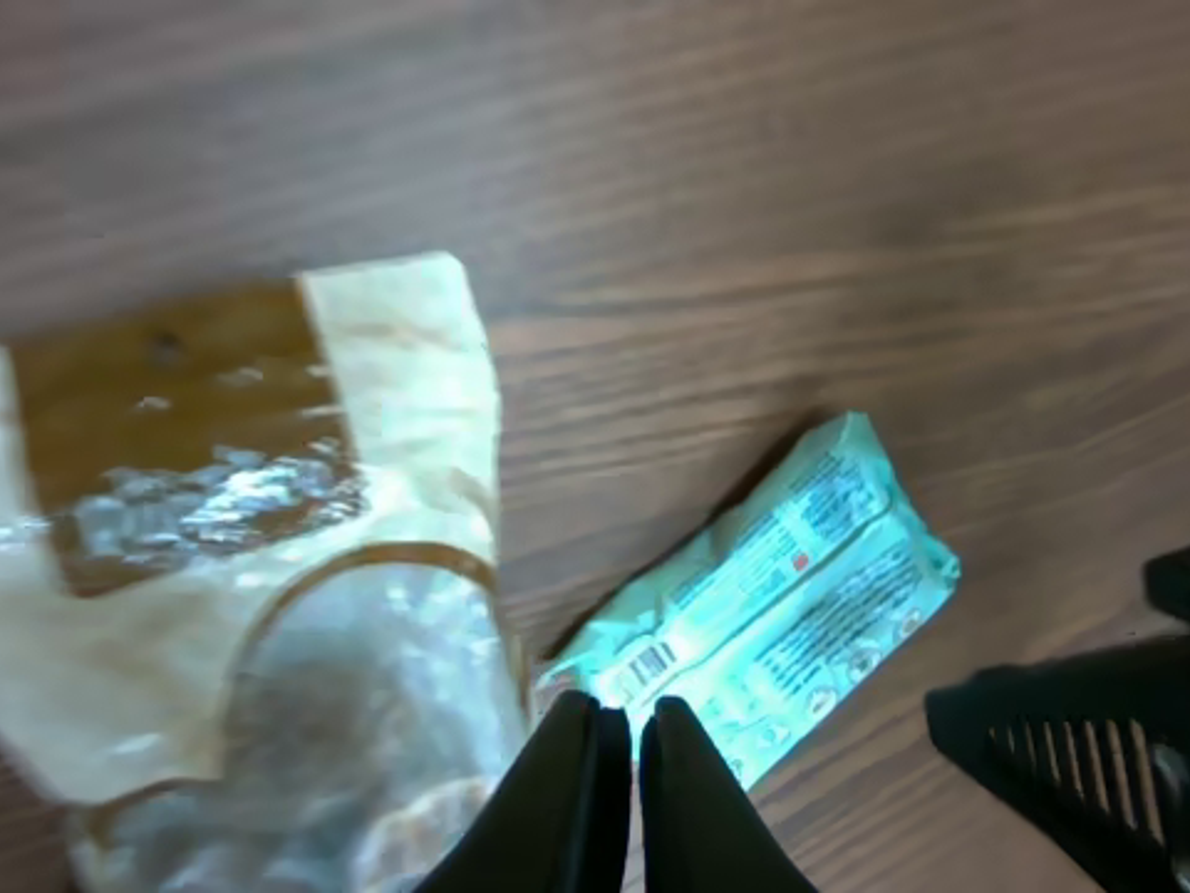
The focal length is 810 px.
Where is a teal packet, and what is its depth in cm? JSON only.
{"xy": [754, 628], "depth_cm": 24.2}
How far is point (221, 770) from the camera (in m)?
0.192
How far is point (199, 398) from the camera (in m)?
0.189
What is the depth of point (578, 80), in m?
0.231
